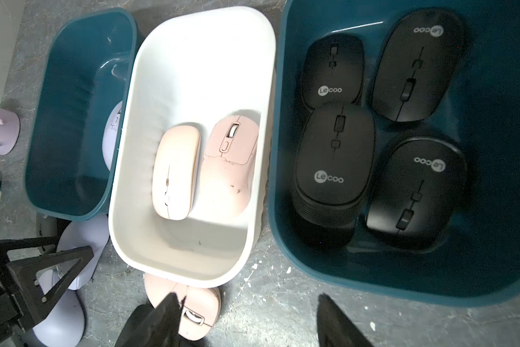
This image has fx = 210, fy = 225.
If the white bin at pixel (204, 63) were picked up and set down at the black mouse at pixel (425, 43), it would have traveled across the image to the right.
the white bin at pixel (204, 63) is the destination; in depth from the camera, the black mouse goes farther
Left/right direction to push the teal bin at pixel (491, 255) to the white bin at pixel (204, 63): left.
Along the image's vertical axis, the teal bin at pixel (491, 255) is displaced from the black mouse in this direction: down.
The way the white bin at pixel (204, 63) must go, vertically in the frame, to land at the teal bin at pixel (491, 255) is down.
